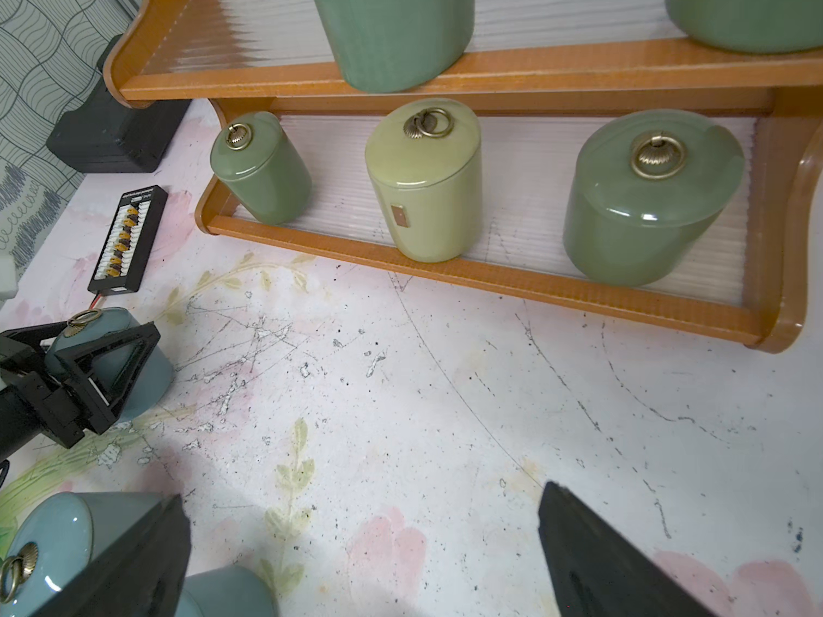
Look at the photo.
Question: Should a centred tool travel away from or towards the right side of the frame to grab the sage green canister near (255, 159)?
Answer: away from

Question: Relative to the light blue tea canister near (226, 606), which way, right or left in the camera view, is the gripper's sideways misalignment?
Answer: right

